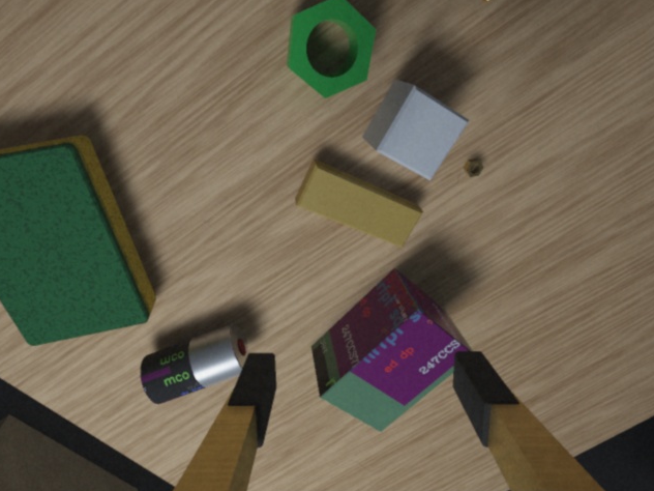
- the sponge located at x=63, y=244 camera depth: 20.9 centimetres.
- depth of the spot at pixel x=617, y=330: 33.6 centimetres.
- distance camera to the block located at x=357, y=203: 23.3 centimetres.
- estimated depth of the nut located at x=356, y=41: 19.2 centimetres.
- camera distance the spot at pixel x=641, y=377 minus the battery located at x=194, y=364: 11.9 centimetres.
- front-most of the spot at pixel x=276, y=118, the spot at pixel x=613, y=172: The spot at pixel x=276, y=118.
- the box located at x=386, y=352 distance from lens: 24.2 centimetres.
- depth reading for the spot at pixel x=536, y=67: 22.8 centimetres.
